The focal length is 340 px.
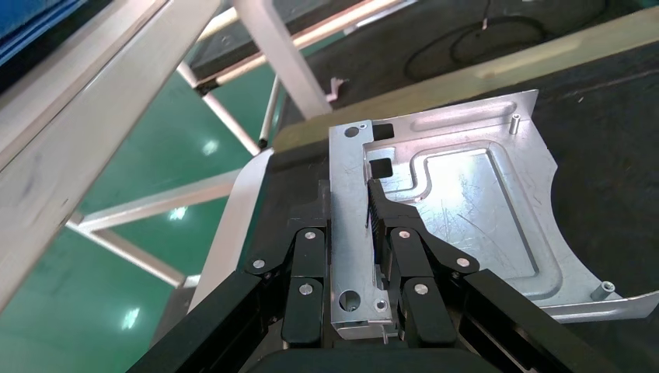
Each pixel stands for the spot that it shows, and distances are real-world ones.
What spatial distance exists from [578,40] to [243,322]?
0.33 meters

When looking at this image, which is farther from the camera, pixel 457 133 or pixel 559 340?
pixel 457 133

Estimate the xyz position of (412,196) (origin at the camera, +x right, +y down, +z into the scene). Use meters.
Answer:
(0.048, 0.003, 0.200)

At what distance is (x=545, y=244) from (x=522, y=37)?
0.98 meters

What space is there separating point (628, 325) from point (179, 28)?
30.7cm

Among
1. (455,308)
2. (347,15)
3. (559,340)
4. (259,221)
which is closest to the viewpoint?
(559,340)

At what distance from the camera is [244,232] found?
0.36m

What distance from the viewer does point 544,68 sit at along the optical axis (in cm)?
27.0

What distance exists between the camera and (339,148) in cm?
19.3

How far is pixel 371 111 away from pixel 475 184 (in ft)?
0.53

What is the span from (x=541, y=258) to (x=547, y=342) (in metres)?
0.10

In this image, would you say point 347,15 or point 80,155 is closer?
point 80,155

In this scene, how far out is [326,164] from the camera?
1.066 feet

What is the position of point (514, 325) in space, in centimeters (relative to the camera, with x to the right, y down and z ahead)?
(4.6, 3.4, 8.4)

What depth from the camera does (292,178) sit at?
33.6 cm

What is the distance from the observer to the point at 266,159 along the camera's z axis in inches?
17.61

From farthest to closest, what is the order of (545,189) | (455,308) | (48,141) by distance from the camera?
(545,189)
(48,141)
(455,308)

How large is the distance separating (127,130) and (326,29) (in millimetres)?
676

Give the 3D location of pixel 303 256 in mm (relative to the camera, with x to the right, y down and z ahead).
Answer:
(-9, 22, 110)

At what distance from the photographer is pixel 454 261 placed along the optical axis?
107mm

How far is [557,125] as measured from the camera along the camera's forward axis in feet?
0.78

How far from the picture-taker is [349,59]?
1280mm

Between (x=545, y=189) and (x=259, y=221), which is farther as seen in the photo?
(x=259, y=221)
